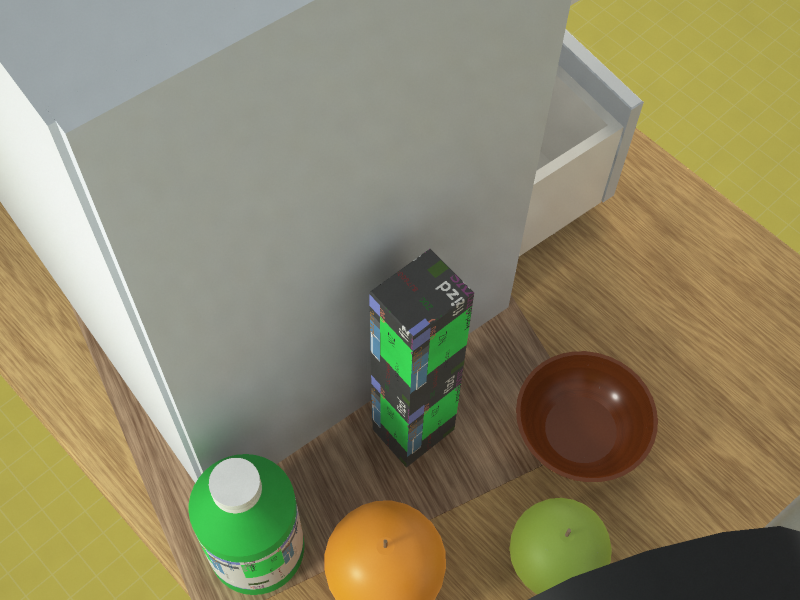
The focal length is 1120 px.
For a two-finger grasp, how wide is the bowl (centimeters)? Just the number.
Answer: 10.0
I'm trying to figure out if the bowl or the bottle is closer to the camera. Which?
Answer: bottle
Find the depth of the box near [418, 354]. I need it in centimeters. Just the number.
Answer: 65.0
